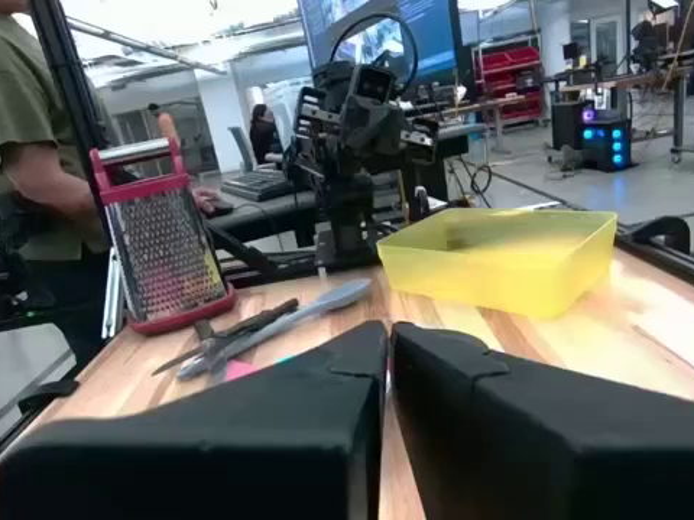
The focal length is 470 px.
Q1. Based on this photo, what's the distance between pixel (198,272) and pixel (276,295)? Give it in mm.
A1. 122 mm

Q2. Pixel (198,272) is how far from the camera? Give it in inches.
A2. 26.1 in

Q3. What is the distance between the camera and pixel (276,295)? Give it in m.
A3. 0.717 m

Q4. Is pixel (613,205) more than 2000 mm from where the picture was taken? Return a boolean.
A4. True

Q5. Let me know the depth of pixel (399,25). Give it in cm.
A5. 102.4 cm

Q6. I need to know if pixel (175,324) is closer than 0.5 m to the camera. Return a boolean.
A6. False

